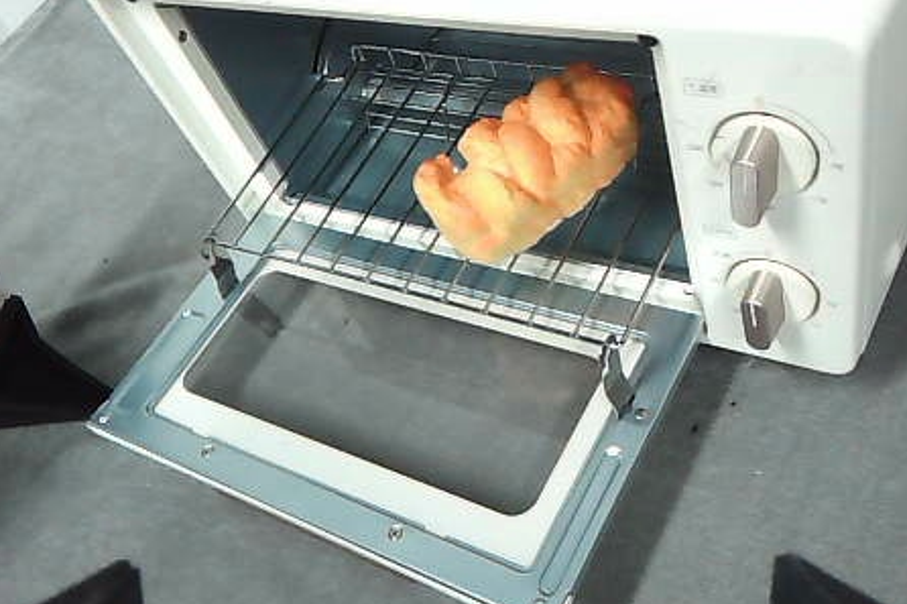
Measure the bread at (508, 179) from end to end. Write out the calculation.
Physical span ≈ 10.5 cm
Opposite edges: (440, 230), (632, 89)
Apparent span = √((632 − 440)² + (230 − 89)²) = 238 px
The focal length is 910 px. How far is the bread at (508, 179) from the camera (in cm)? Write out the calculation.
Distance = focal length × physical span / apparent span = 910 × 10.5 / 238 = 40.1 cm
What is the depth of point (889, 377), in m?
0.417
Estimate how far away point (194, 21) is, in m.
0.457
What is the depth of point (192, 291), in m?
0.546
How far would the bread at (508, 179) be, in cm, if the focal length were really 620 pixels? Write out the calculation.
Distance = focal length × physical span / apparent span = 620 × 10.5 / 238 = 27.4 cm
